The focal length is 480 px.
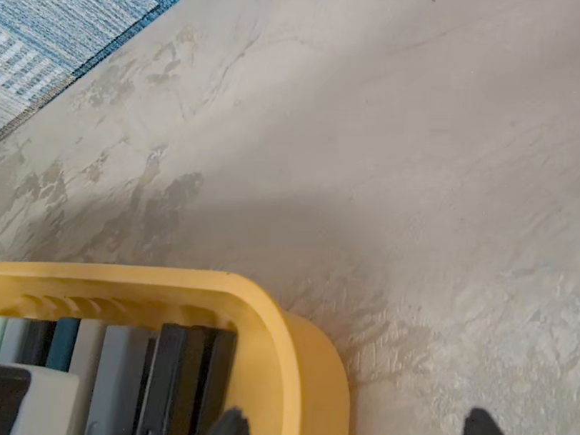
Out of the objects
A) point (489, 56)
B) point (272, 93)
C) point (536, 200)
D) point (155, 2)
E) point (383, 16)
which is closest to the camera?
point (536, 200)

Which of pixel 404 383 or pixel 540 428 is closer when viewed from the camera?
pixel 540 428

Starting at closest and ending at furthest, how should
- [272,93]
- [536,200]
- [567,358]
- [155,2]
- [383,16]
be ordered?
1. [567,358]
2. [536,200]
3. [383,16]
4. [272,93]
5. [155,2]

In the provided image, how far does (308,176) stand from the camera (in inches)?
11.81

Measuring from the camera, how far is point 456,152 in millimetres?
244

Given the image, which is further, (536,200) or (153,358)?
(153,358)

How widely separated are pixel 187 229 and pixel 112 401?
0.111 metres

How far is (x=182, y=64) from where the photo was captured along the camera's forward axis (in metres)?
0.414

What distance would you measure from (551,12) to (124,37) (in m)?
0.419

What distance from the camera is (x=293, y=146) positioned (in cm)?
31.3

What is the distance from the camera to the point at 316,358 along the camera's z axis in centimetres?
20.7

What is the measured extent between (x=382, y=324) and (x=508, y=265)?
2.72 inches

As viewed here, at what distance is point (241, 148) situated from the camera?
1.124 ft

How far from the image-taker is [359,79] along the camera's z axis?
296 millimetres

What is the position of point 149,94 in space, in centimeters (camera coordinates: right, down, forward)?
(-11.8, -10.1, 42.9)

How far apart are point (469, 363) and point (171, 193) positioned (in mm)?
244

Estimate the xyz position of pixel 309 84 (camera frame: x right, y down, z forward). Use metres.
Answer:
(0.015, -0.084, 0.320)

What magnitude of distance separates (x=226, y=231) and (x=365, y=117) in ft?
0.381

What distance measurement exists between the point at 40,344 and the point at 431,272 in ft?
0.852

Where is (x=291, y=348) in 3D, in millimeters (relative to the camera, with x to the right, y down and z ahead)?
(2, 45, 188)

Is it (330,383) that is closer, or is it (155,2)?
(330,383)

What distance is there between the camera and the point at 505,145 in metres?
0.229

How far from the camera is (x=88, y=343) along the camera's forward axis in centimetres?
31.3
